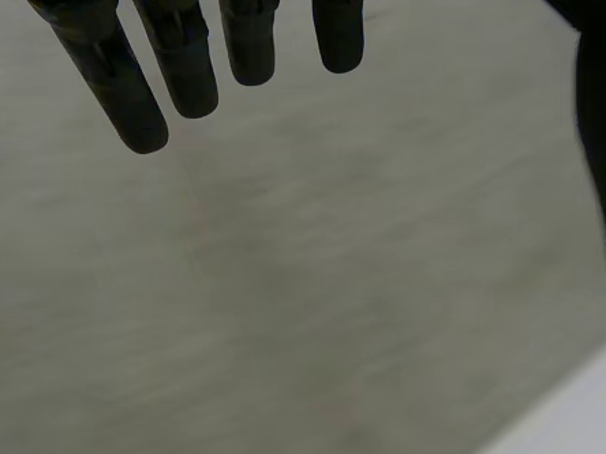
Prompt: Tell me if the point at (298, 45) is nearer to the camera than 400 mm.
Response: No

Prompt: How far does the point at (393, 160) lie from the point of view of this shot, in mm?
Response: 684 mm

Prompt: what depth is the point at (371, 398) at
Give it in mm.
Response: 609 mm

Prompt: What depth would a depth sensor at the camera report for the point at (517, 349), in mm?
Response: 677 mm

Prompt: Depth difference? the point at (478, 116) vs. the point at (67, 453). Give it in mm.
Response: 221 mm

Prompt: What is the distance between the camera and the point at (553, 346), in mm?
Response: 694 mm

